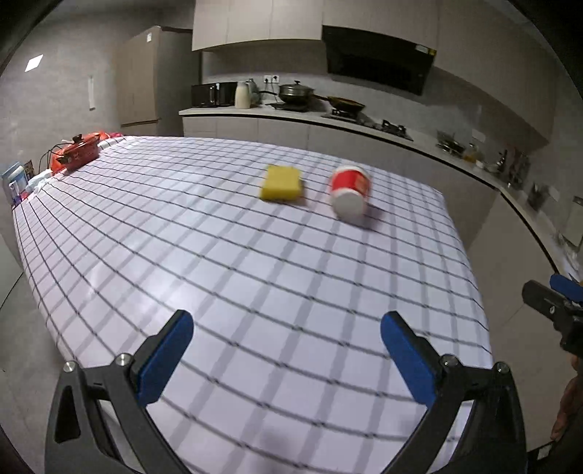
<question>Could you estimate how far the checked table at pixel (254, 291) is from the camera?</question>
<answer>22.8 centimeters.</answer>
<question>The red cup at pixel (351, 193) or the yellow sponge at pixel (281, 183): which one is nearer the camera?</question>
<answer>The red cup.</answer>
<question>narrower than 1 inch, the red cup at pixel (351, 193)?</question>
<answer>No.</answer>
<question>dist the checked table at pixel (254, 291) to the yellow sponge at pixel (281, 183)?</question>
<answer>20.6 centimeters.</answer>
